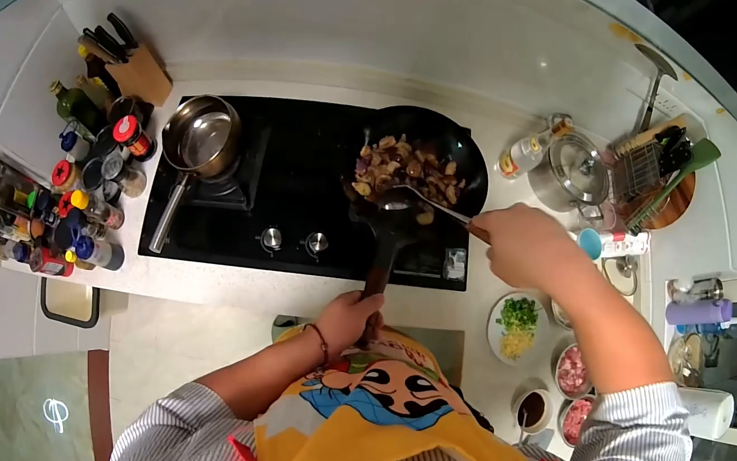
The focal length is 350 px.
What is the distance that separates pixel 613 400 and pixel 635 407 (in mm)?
30

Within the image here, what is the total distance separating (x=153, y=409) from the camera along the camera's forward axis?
0.994ft

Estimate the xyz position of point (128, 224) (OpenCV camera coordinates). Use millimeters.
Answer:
(-599, -37, 720)

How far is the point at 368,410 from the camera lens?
288 millimetres

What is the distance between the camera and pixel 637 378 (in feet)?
0.800

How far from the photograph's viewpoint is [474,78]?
2.849 feet

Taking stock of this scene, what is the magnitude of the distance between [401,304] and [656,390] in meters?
0.625

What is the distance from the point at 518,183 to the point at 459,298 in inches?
14.37

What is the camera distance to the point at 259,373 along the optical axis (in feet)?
1.251

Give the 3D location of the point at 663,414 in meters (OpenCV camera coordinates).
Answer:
(0.297, 0.176, 0.218)

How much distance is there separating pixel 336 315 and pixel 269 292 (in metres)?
0.321

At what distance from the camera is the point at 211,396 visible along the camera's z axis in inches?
14.02

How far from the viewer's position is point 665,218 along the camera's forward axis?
2.360 feet

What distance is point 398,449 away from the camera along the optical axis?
197 mm

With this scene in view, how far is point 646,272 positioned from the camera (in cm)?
84.6

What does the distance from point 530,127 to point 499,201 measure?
0.266m

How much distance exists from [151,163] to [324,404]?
2.474 feet

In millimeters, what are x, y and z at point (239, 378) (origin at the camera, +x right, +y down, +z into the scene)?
(-162, 176, 378)
